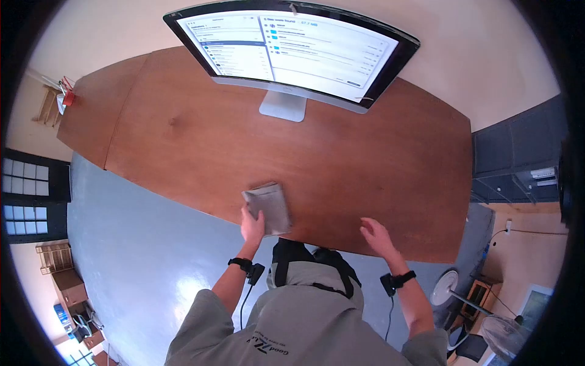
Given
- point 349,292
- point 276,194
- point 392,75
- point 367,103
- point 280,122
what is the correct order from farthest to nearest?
point 280,122
point 276,194
point 367,103
point 349,292
point 392,75

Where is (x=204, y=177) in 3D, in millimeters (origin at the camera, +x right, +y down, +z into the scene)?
(-333, -15, 694)

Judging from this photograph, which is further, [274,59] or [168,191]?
[168,191]

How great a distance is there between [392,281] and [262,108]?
737 millimetres

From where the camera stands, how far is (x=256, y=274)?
1.597ft

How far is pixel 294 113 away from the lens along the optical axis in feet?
2.210

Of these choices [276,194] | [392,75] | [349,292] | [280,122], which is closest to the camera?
[392,75]

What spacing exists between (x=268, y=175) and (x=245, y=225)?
201mm

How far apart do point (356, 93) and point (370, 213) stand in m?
0.411

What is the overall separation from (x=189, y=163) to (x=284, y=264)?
548 millimetres

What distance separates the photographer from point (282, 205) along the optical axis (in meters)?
0.613

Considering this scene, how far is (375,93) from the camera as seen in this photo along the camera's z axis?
444 mm

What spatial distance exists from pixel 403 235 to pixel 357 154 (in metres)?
0.372

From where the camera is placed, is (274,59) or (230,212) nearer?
(274,59)

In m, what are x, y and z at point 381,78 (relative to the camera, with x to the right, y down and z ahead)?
(0.230, -0.253, 0.366)

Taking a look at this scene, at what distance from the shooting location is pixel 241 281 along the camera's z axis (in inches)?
17.05

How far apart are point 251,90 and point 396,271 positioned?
802mm

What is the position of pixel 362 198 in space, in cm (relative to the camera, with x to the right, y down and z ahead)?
(26.6, 6.1, 63.4)

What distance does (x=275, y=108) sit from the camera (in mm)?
678

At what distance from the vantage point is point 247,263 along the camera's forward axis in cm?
47.2

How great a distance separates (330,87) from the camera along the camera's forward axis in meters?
0.490

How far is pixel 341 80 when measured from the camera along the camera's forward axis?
0.439 m
